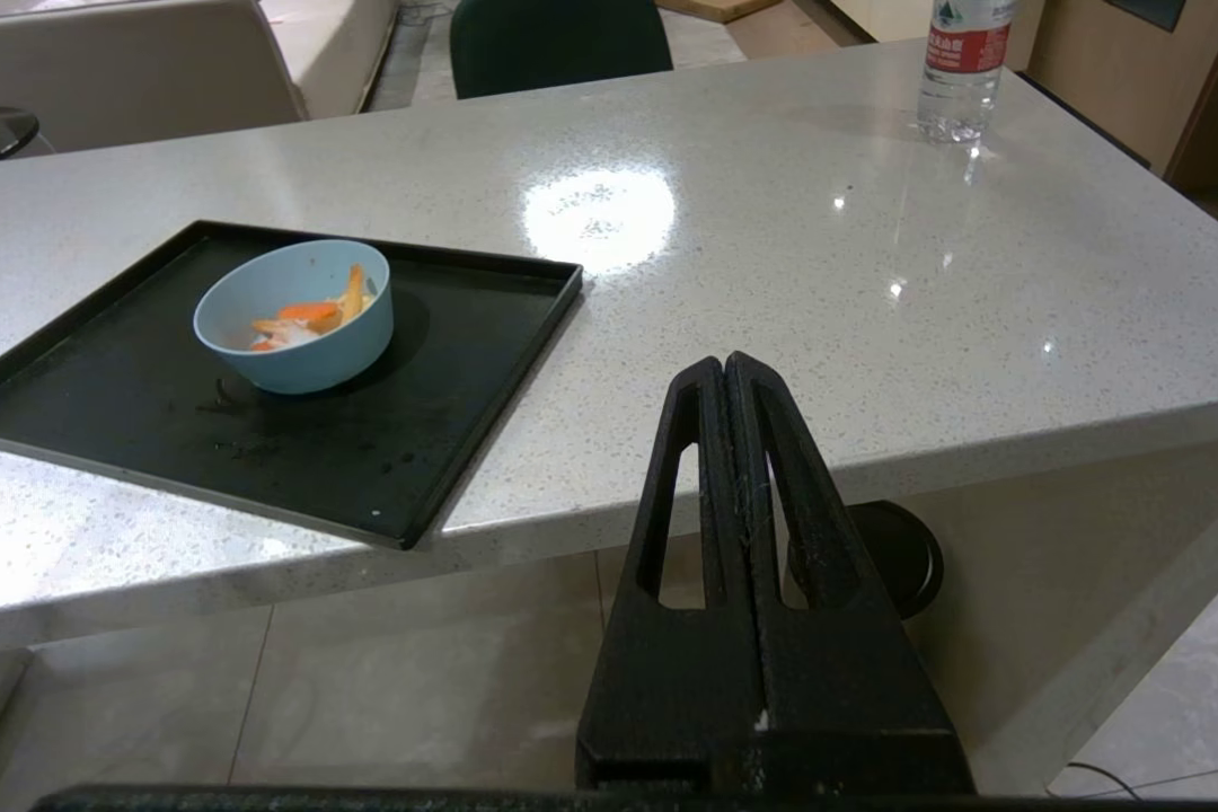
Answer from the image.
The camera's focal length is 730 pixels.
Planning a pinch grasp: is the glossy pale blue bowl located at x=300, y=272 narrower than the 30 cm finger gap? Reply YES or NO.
YES.
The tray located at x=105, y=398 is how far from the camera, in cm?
Around 47.9 cm.
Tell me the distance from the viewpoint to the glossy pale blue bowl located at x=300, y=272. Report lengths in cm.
Around 50.5 cm.
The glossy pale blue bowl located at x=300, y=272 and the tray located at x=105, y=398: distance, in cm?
Around 15.0 cm.
